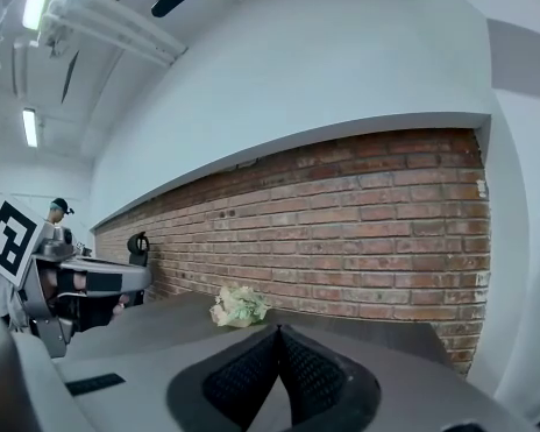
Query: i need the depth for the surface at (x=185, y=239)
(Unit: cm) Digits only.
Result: 104.5
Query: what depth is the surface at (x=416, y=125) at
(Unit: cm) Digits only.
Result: 43.1
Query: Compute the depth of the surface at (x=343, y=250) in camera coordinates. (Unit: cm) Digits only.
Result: 57.3
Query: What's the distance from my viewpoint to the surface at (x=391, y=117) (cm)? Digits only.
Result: 42.9
